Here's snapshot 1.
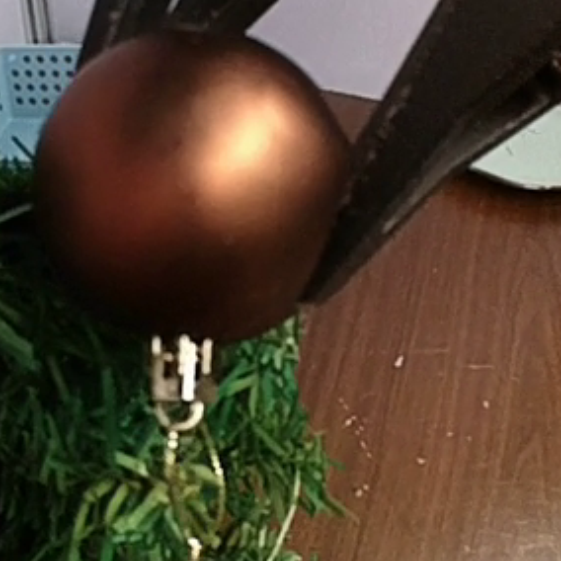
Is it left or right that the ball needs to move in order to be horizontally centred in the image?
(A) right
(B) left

A

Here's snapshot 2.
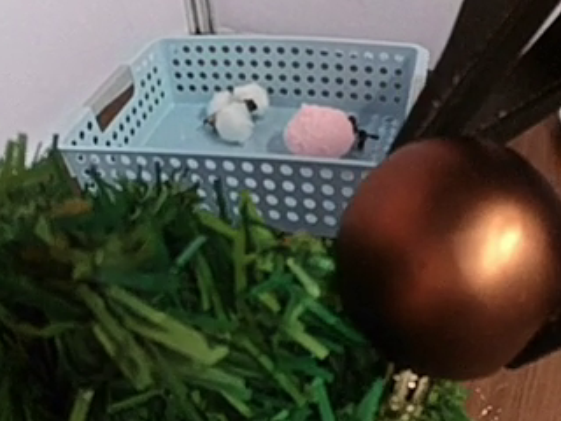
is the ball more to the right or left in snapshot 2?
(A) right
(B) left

A

